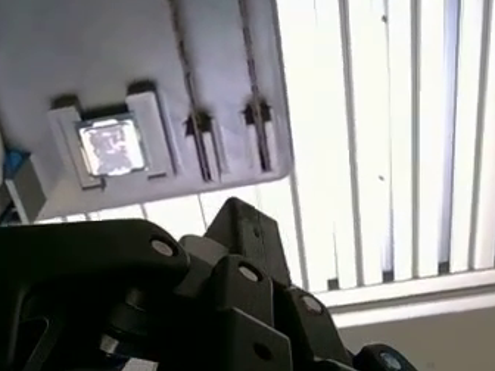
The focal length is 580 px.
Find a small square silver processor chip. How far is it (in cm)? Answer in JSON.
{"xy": [109, 139], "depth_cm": 34.7}
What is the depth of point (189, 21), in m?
0.321
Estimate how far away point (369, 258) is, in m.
0.414
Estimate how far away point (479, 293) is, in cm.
43.1
